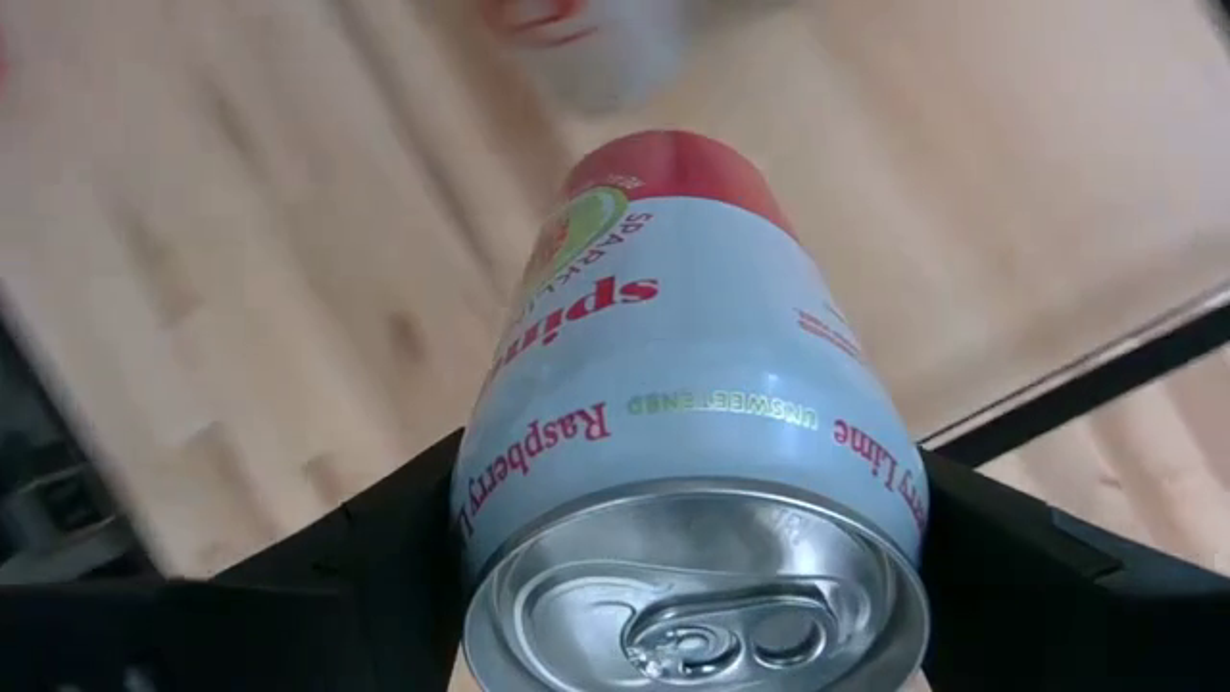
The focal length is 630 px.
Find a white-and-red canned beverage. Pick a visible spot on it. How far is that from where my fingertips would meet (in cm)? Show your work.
Where the fingertips would meet: pixel (686, 454), depth ≈ 10.9 cm
White-and-red canned beverage: pixel (688, 481), depth ≈ 6.4 cm
Forward = object depth - fingertip depth = 6.4 - 10.9 = -4.5 cm
Right of the fingertips ≈ -0.4 cm
Down from the fingertips ≈ -0.5 cm
Total distance = √(forward² + right² + down²) = √((-4.5)² + (-0.4)² + (-0.5)²) = 4.5 cm
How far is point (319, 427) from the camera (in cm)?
41.8
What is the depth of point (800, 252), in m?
0.110
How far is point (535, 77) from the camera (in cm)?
37.4
